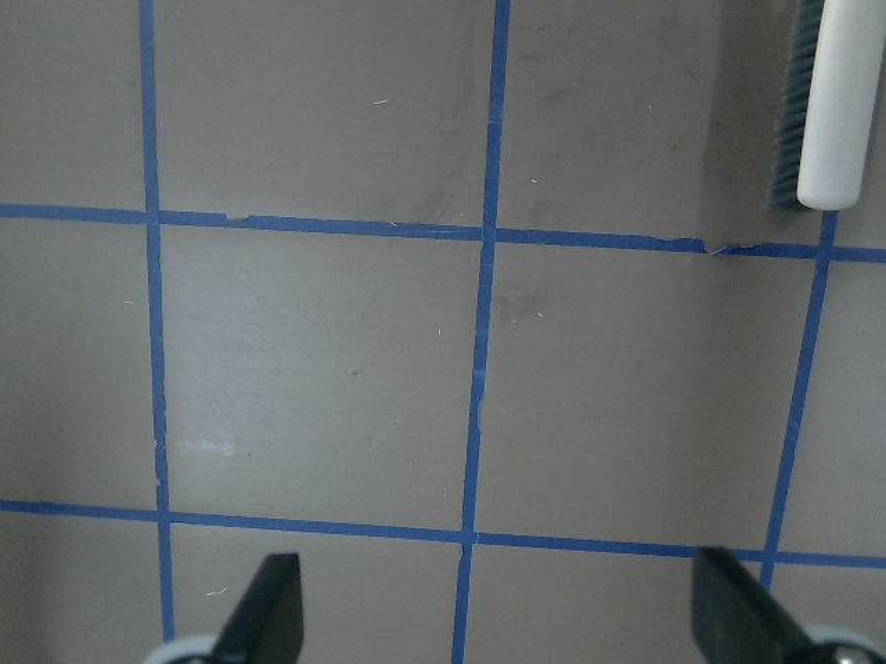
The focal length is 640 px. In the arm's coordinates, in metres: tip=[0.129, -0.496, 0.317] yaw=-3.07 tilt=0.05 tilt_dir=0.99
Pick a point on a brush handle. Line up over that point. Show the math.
Brush handle: pixel (853, 24)
Going straight down, the gripper lands at: (478, 349)
Error right in the picture: about 0.219 m
Error up in the picture: about 0.200 m
Picture right, in the arm's axes = (cos(yaw), sin(yaw)) = (cos(-3.07), sin(-3.07)) = (-0.997, -0.072)
Picture up, in the arm's axes = (-sin(yaw), cos(yaw)) = (0.072, -0.997)
Move = error right * picture right + error up * picture up = 0.219 * (-0.997, -0.072) + 0.200 * (0.072, -0.997) = (-0.204, -0.215) m
New position = tip + move = (0.129, -0.496) + (-0.204, -0.215) = (-0.075, -0.711) m
Distance to move = sqrt((-0.204)^2 + (-0.215)^2) = 0.296 m
Lined up already (within 0.02 m)? 0.296 >= 0.02, so no
